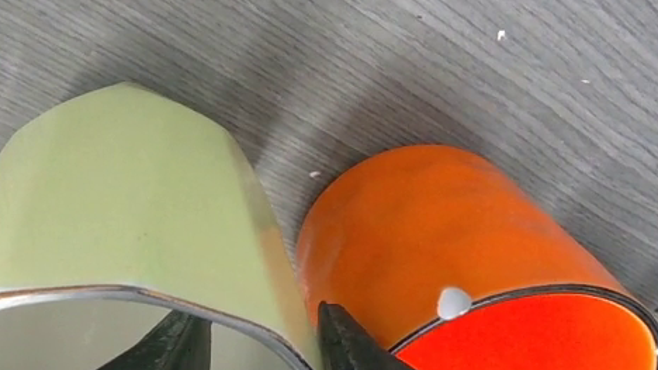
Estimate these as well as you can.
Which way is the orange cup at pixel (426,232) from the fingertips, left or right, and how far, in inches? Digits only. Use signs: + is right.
1.7
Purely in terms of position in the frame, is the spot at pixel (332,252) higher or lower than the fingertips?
higher
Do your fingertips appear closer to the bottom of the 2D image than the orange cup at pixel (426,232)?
yes
